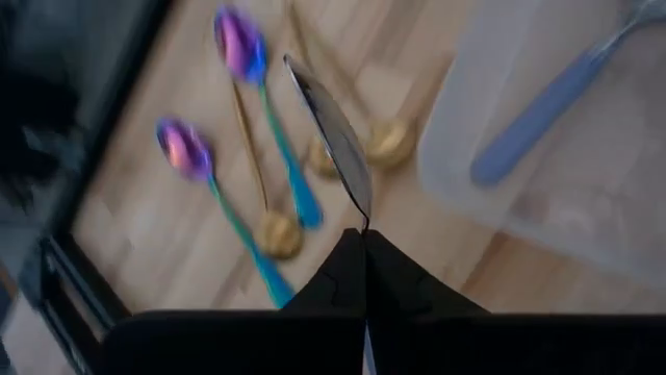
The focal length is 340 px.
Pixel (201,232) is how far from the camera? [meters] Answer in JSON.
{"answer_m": 0.289}
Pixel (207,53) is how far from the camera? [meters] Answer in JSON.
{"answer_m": 0.313}
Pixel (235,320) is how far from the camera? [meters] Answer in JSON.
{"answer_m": 0.035}
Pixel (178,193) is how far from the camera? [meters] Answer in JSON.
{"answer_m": 0.305}
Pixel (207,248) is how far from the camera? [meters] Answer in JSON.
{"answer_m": 0.283}
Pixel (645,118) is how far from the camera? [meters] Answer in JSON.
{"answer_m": 0.174}
